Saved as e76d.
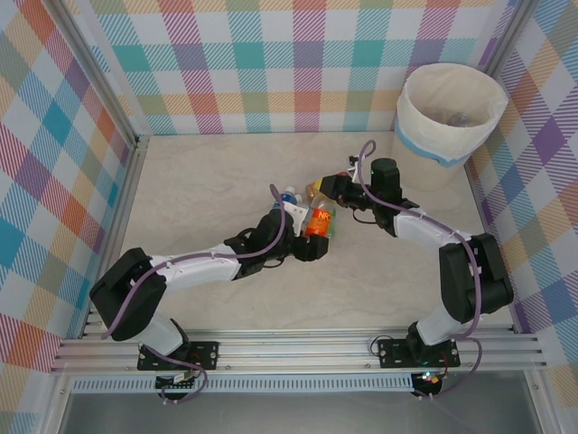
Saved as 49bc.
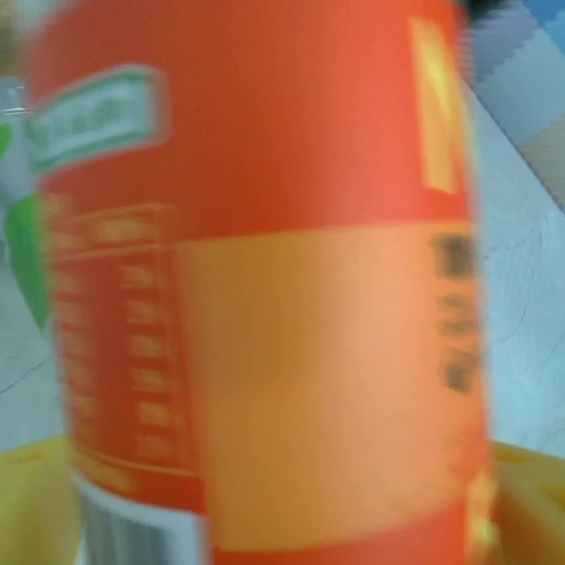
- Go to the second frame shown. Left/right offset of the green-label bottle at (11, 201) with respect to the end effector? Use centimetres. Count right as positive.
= -9
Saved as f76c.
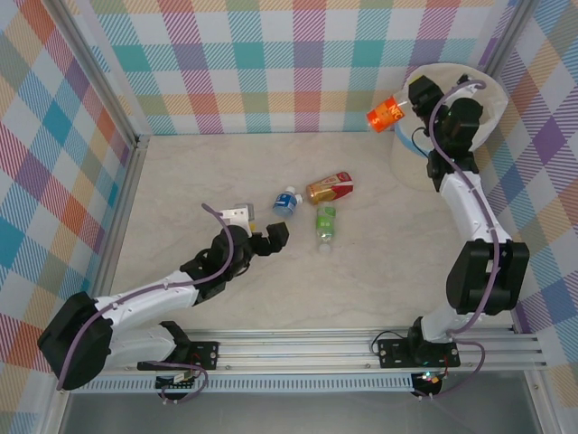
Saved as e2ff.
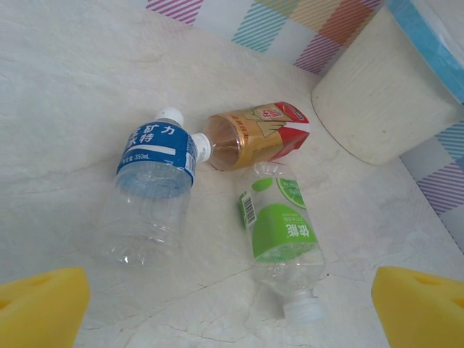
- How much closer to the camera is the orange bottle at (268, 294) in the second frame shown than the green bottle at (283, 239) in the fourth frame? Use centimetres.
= 21
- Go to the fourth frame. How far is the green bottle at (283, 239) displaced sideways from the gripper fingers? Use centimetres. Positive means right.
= 5
